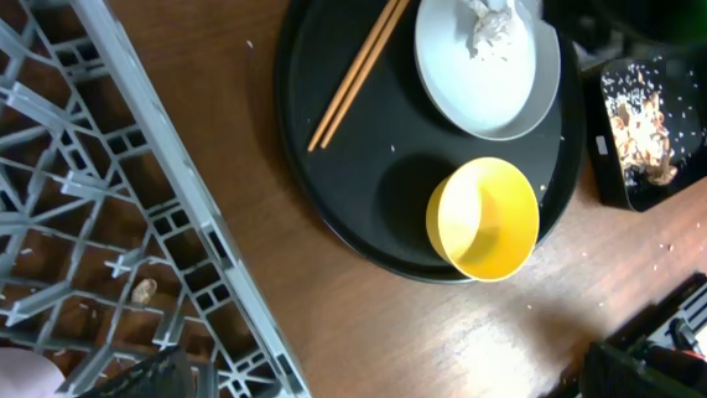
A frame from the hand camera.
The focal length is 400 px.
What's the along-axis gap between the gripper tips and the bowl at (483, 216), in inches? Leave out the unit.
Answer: 13.0
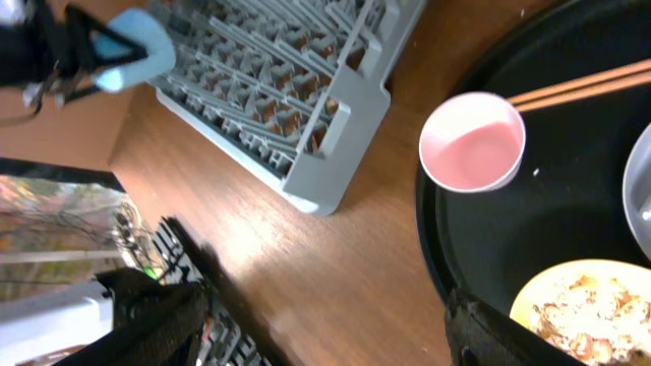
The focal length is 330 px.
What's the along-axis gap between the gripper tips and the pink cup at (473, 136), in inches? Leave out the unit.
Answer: 7.9
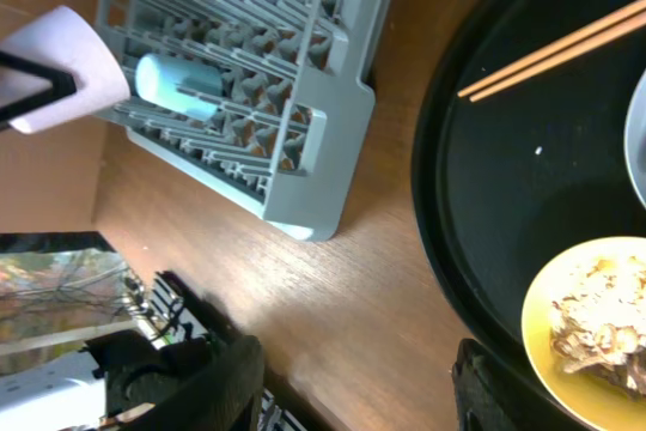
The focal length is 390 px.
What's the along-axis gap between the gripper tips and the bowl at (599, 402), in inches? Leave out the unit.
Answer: 4.1
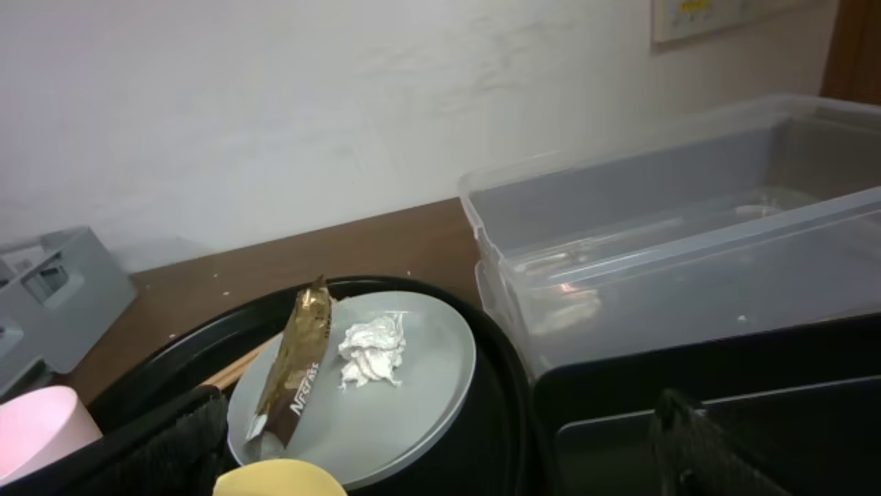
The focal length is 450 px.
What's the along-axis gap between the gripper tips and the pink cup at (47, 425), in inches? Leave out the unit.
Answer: 4.9
